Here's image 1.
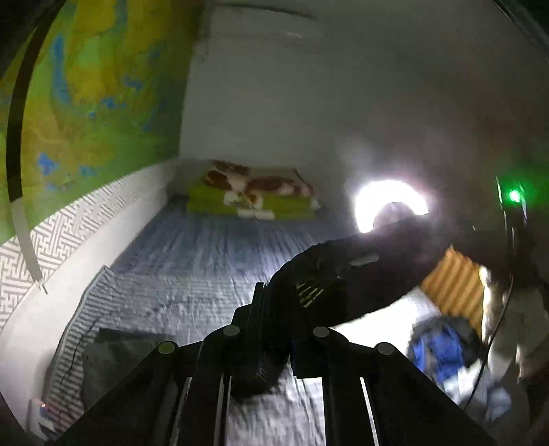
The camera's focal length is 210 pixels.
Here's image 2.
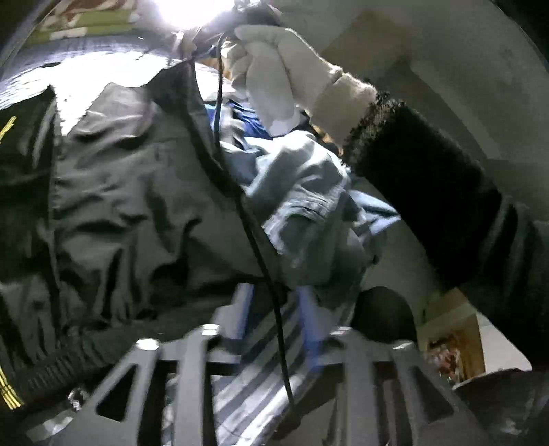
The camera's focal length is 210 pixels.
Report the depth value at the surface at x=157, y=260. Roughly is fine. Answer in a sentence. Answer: I'd say 0.2 m.
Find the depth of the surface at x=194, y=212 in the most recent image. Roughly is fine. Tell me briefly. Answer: 0.2 m from the camera.
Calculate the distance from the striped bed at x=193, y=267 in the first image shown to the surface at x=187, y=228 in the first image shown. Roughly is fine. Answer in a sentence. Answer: The distance is about 0.4 m.
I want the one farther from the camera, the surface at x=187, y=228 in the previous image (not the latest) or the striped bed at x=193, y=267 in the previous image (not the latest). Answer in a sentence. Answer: My answer is the surface at x=187, y=228 in the previous image (not the latest).
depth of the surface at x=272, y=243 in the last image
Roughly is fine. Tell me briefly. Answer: Roughly 0.2 m from the viewpoint.
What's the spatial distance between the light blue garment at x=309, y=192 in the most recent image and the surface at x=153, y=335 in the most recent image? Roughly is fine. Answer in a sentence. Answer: The distance is about 0.2 m.
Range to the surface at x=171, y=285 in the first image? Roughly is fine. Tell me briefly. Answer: 0.7 m or so.
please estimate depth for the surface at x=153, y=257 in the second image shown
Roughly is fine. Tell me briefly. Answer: Looks like 0.2 m.
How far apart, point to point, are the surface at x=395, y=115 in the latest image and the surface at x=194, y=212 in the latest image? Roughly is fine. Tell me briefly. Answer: Somewhere around 0.2 m.
